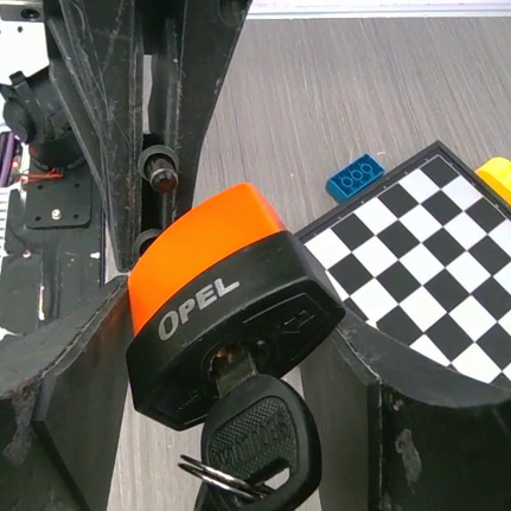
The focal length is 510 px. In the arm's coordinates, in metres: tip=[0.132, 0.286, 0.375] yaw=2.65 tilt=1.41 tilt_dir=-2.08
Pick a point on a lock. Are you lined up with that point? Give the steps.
Lock: pixel (231, 288)
Going straight down, the gripper lands at: (215, 285)
Error right in the picture ≈ 0.001 m
Error up in the picture ≈ -0.020 m
Picture right, in the arm's axes = (cos(yaw), sin(yaw)) = (cos(2.65), sin(2.65)) = (-0.882, 0.472)
Picture up, in the arm's axes = (-sin(yaw), cos(yaw)) = (-0.472, -0.882)
Move = error right × picture right + error up × picture up = 0.001 × (-0.882, 0.472) + (-0.020) × (-0.472, -0.882) = (0.009, 0.018) m
New position = tip + move = (0.132, 0.286) + (0.009, 0.018) = (0.141, 0.304) m
Length of the move = √(0.009² + 0.018²) = 0.02012 m
Lined up (within 0.02 m)? 0.02012 ≥ 0.02, so no
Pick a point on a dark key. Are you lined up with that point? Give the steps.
Dark key: pixel (259, 430)
Going straight down, the gripper lands at: (215, 285)
Error right in the picture ≈ 0.007 m
Error up in the picture ≈ -0.044 m
Picture right, in the arm's axes = (cos(yaw), sin(yaw)) = (cos(2.65), sin(2.65)) = (-0.882, 0.472)
Picture up, in the arm's axes = (-sin(yaw), cos(yaw)) = (-0.472, -0.882)
Move = error right × picture right + error up × picture up = 0.007 × (-0.882, 0.472) + (-0.044) × (-0.472, -0.882) = (0.015, 0.042) m
New position = tip + move = (0.132, 0.286) + (0.015, 0.042) = (0.147, 0.328) m
Length of the move = √(0.015² + 0.042²) = 0.045 m
Lined up (within 0.02 m)? 0.045 ≥ 0.02, so no
